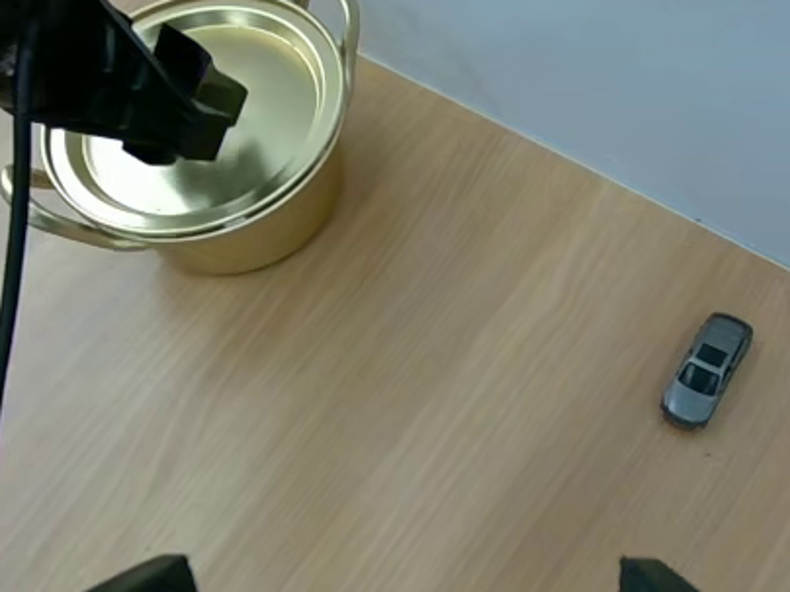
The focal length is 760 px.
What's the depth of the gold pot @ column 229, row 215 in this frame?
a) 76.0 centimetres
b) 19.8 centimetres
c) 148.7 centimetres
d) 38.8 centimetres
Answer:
d
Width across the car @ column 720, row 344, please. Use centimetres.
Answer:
2.5 centimetres
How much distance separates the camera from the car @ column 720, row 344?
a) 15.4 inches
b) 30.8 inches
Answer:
a
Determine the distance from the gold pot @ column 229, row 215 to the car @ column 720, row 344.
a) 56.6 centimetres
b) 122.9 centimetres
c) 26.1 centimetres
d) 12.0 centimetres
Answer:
c
